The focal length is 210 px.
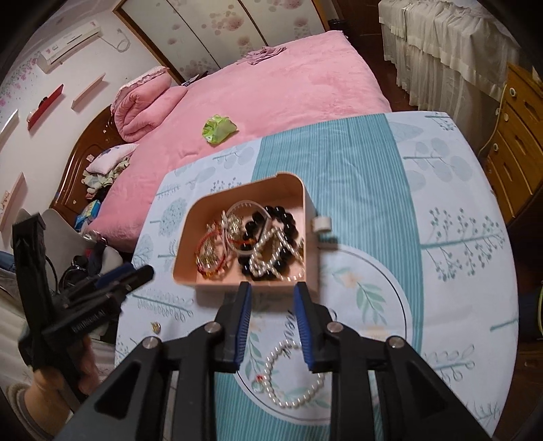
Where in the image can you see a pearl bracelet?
(267, 364)

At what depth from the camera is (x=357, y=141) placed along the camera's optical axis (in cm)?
27.3

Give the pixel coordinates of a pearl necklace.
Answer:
(267, 251)

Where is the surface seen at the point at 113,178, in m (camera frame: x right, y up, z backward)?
(-1.222, 0.423, -1.209)

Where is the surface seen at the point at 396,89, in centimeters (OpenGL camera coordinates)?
(101.8, 119.1, -116.4)

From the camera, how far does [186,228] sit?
280mm

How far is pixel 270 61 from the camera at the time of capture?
3.349 feet

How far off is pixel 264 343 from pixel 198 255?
0.154 m

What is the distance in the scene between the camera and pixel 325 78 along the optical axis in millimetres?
621

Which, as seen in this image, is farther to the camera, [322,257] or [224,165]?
[224,165]

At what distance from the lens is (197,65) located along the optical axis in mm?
1970

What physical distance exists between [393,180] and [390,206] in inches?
1.55

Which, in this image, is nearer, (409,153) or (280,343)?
(280,343)

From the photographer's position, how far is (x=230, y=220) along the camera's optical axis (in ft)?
0.930

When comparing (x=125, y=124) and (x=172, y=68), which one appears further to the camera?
(x=172, y=68)

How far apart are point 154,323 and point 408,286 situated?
36.2cm

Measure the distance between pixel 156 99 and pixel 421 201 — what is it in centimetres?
204.8

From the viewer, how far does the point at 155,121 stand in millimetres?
1349

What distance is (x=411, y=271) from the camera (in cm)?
17.5
